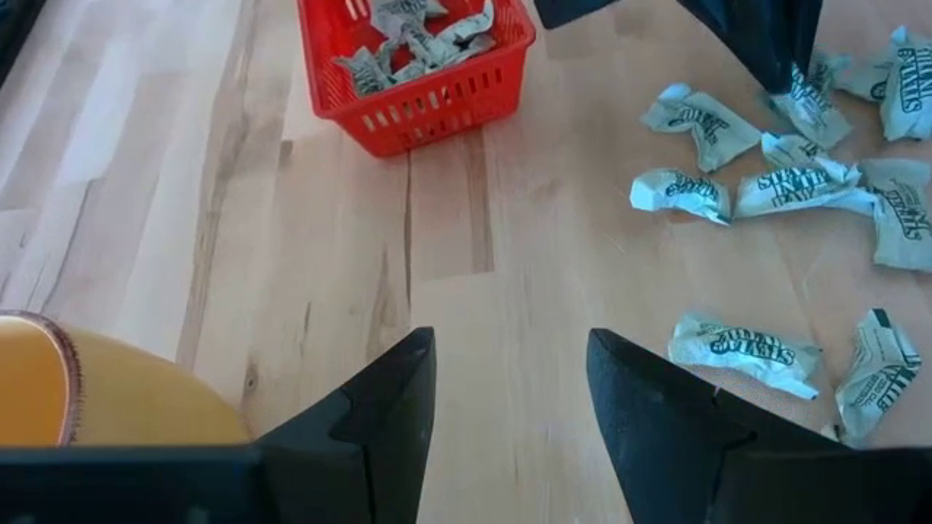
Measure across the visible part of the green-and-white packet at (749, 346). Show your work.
True span: about 1.8 cm
Endpoints: (742, 372), (754, 330)
Span in pixels = sqrt((754 - 742)^2 + (372 - 330)^2) = 44 px
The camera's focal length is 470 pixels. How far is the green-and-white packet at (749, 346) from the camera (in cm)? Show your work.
Distance = focal length * true span / span in pixels = 470 * 1.8 / 44 = 19.2 cm
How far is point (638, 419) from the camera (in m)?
0.081
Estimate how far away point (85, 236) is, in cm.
30.1
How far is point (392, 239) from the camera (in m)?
0.255
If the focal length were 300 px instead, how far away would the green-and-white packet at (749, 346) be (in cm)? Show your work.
Distance = focal length * true span / span in pixels = 300 * 1.8 / 44 = 12.3 cm
